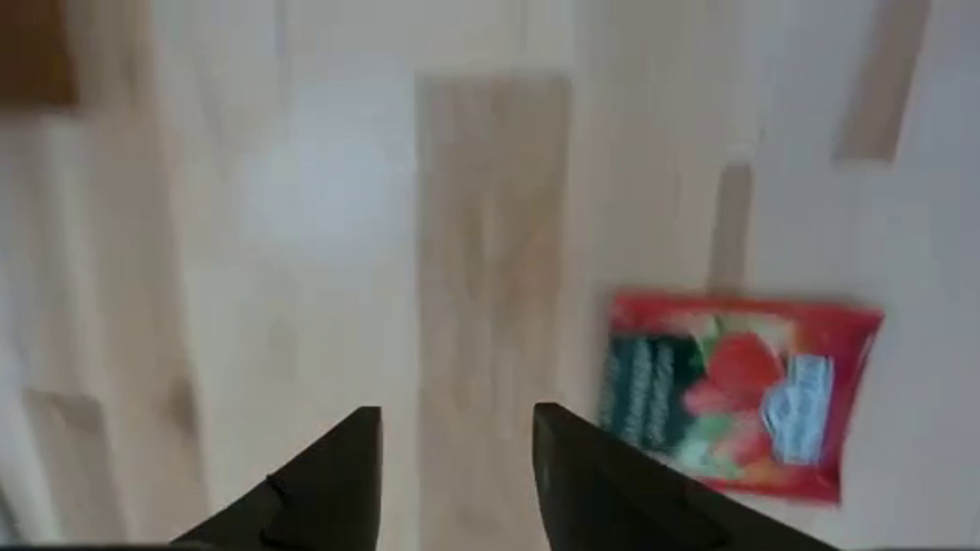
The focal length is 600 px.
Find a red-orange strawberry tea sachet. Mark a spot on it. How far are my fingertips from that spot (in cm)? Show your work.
Where the fingertips would meet: pixel (461, 435), depth ~ 11.0 cm
Red-orange strawberry tea sachet: pixel (735, 370), depth ~ 18.3 cm
Ahead = object depth - fingertip depth = 18.3 - 11.0 = 7.3 cm
Right of the fingertips ~ 9.2 cm
Down from the fingertips ~ -0.7 cm
Straight-line distance = sqrt(ahead**2 + right**2 + down**2) = sqrt(7.3**2 + 9.2**2 + (-0.7)**2) = 11.8 cm
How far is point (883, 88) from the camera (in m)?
0.156
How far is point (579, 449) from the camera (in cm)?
8.5
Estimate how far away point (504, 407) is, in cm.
20.6
